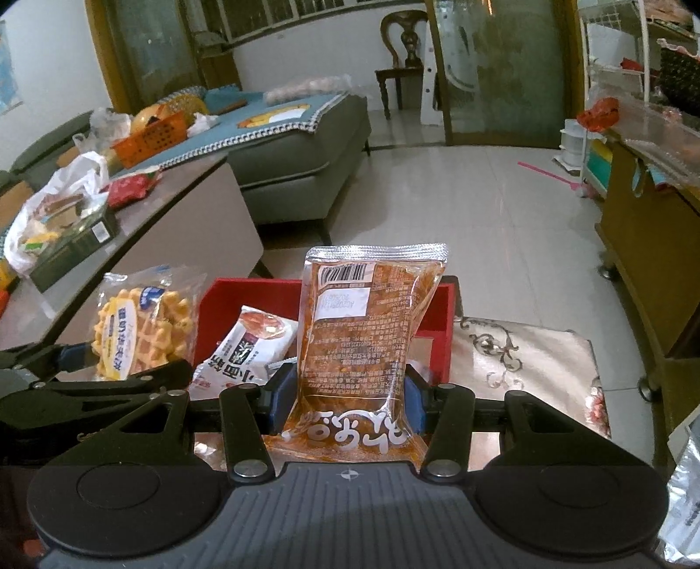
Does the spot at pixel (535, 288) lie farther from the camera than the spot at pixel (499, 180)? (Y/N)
N

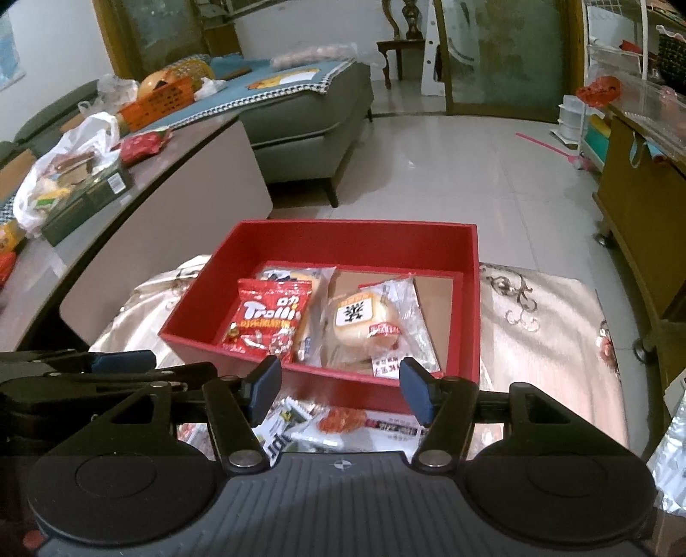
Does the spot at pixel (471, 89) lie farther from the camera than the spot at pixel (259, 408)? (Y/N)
Y

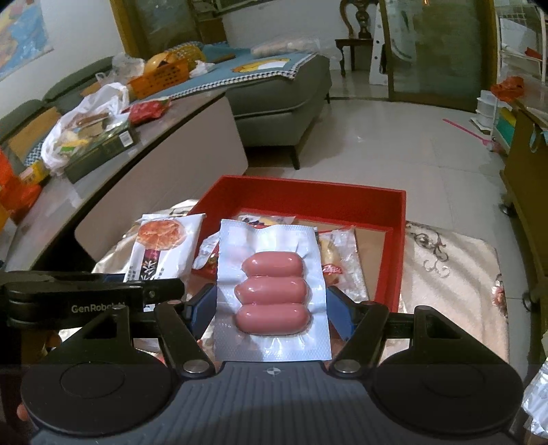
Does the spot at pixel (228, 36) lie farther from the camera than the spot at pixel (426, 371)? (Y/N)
Y

